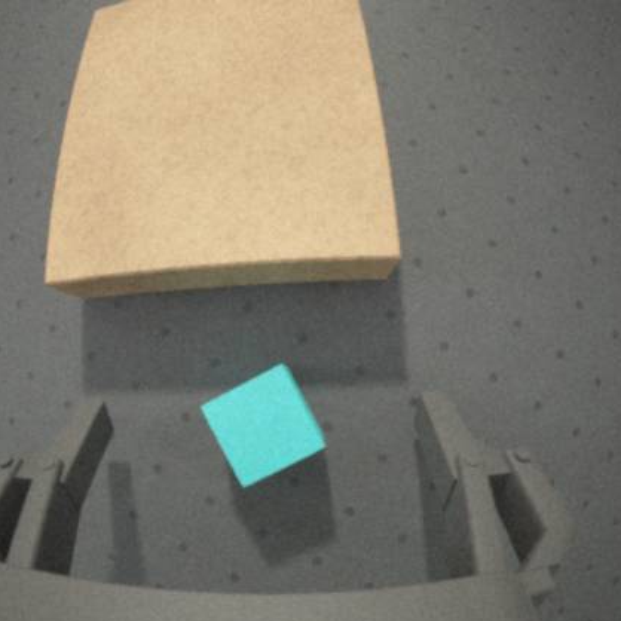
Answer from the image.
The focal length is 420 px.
Q1. In 3D, how far are the fingertips from the box at (222, 150)? Give it in centimeters. A rough figure will do.
A1. 8 centimetres.

Q2. In 3D, how far are the fingertips from pixel (351, 419)? Give it in centimeters. A rough figure will do.
A2. 3 centimetres.

Q3. In 3D, how far are the fingertips from pixel (583, 48)? Give it in centimeters. A rough figure will do.
A3. 24 centimetres.

Q4. In 3D, how far are the fingertips from pixel (311, 204)? Give it in centimeters. A rough figure will do.
A4. 6 centimetres.

Q5. what is distance of the block at (263, 425) to the camera
Give it in centimeters. A rough figure will do.
A5. 11 centimetres.

